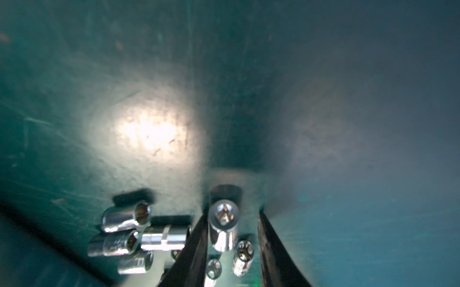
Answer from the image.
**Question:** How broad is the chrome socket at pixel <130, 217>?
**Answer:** 11mm

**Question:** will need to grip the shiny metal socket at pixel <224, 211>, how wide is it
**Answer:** 14mm

